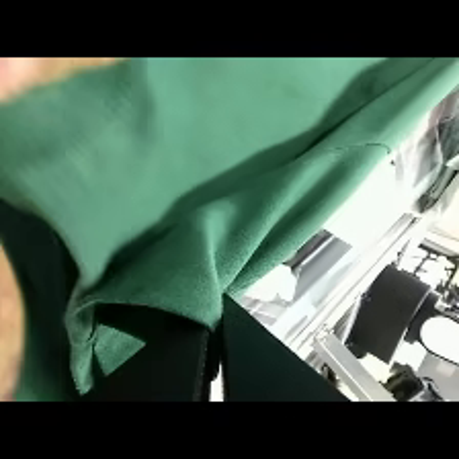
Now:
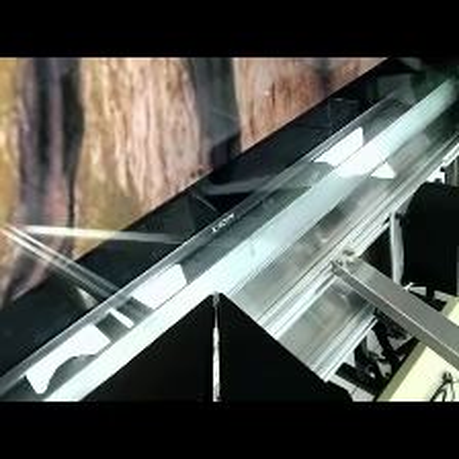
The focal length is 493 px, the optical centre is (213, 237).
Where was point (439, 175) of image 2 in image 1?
[395, 257]
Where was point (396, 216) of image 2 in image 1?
[362, 295]
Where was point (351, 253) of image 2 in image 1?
[329, 329]
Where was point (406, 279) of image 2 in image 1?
[350, 340]
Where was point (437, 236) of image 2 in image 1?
[389, 317]
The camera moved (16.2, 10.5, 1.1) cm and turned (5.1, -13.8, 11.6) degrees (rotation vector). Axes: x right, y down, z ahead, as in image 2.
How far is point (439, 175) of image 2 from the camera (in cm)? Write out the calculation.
Match in image 1: (395, 257)
Lens distortion: small
With the camera's turn undone = (395, 257) rotated by (-5.1, 13.8, -11.6) degrees = (552, 251)
Disparity in x = 552 - 439 = 113 px
Pixels from centre = 552 - 213 = 339 px
Depth = (focal length · move right - pixels from centre · move ahead) / disparity = (493 · 16.2 - 339 · 1.1) / 113 = (7986.6 - 372.9) / 113 = 7613.7 / 113 = 67.4 cm
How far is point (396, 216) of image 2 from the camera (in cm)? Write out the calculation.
Match in image 1: (362, 295)
Lens distortion: small
With the camera's turn undone = (362, 295) rotated by (-5.1, 13.8, -11.6) degrees = (522, 301)
Disparity in x = 522 - 396 = 126 px
Pixels from centre = 522 - 213 = 309 px
Depth = (focal length · move right - pixels from centre · move ahead) / disparity = (493 · 16.2 - 309 · 1.1) / 126 = (7986.6 - 339.9) / 126 = 7646.7 / 126 = 60.7 cm
